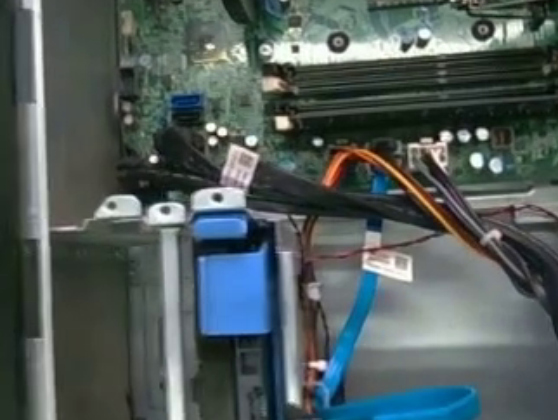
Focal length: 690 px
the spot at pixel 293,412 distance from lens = 187 mm
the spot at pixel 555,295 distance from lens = 275 mm
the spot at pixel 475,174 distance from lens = 362 mm
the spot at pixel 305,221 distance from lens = 316 mm
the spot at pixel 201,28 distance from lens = 381 mm
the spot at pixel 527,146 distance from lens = 359 mm
